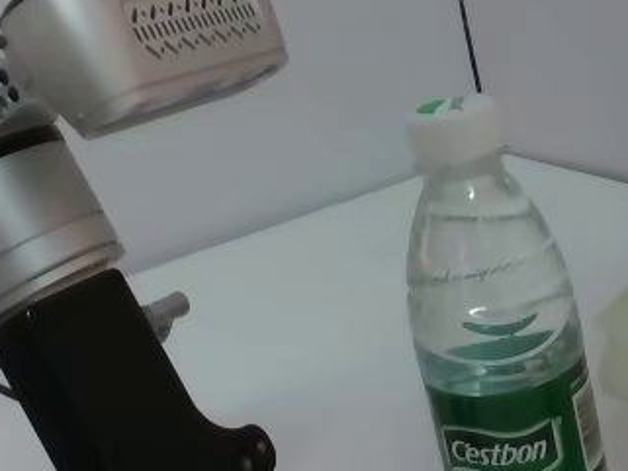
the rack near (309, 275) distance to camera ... can't see any rack
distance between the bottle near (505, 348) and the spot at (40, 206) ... 16 centimeters
